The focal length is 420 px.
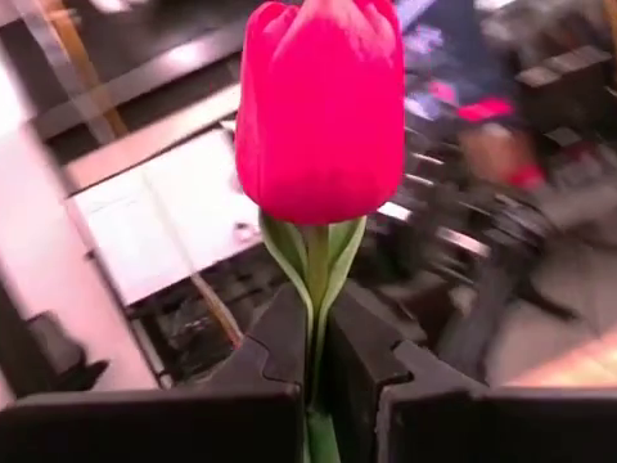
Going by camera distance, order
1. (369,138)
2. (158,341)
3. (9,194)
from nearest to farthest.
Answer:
(369,138), (9,194), (158,341)

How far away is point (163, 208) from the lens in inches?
122.17

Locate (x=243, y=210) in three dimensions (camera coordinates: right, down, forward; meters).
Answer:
(-0.505, -0.164, 3.191)

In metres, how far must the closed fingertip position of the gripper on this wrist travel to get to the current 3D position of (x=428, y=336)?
0.760

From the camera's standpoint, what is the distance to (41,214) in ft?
9.791

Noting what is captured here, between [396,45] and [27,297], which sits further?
[27,297]

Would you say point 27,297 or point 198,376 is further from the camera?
point 198,376

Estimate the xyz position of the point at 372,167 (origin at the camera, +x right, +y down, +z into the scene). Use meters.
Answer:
(0.013, -0.013, 0.088)

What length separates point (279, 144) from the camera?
3.31 inches

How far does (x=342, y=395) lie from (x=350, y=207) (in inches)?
1.49

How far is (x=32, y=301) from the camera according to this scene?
2.942m

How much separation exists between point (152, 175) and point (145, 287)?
85.8cm

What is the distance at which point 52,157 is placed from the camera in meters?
3.113

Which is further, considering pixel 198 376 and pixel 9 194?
pixel 198 376

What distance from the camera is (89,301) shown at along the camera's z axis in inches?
121.16

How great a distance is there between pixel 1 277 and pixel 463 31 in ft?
2.795

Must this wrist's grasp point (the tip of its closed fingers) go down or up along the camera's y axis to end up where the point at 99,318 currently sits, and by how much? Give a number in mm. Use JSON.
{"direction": "down", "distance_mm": 650}

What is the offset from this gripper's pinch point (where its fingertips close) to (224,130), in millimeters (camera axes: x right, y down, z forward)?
(-651, -791, 3041)

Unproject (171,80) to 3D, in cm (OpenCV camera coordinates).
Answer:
(-105.9, -116.6, 314.1)

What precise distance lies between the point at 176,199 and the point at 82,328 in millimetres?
1225

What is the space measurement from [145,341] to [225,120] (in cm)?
185.3

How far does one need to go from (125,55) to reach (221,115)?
0.839m

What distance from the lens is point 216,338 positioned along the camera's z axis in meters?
3.375

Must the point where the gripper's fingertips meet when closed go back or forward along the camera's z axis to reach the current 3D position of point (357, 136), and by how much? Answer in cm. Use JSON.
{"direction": "back", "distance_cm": 2.4}

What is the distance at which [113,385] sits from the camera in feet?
10.288

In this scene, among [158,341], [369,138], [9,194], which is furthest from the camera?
[158,341]

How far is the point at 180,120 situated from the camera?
126.44 inches
